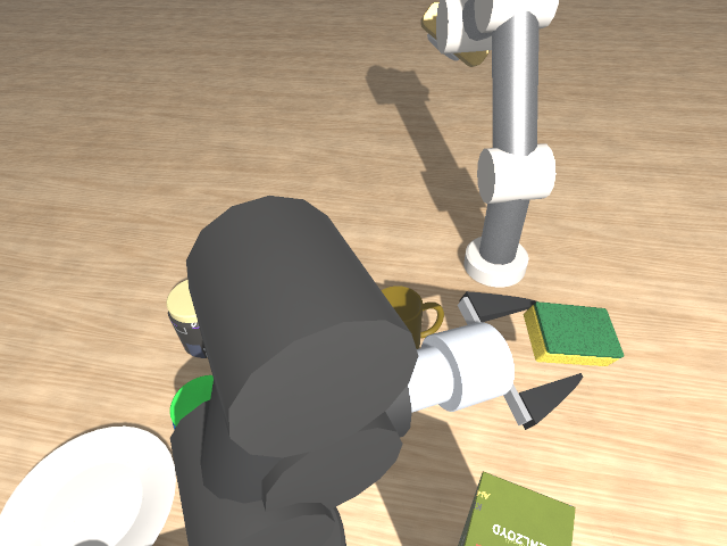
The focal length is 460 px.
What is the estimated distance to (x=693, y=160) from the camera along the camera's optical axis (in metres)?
1.050

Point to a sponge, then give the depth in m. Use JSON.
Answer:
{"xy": [571, 334], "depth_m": 0.454}

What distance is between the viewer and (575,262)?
0.821 m

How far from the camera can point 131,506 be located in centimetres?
54.0

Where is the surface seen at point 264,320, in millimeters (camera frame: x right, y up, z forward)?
(-46, -22, 214)

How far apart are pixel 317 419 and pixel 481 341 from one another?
0.198 m

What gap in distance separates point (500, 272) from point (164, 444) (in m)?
0.555

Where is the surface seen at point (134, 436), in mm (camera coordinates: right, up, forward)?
(-296, -211, 593)

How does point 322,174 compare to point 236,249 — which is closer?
point 236,249

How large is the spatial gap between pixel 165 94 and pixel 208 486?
4.642ft

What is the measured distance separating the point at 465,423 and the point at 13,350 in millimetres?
698

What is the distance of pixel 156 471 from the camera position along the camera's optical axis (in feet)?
1.842

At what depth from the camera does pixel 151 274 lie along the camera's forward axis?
0.837 metres

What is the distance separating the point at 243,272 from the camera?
9.38 inches

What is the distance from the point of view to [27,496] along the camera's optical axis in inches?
21.42

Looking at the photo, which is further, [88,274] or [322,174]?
[322,174]

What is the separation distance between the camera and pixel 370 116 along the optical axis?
127.6 cm

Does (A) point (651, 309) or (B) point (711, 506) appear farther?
(A) point (651, 309)
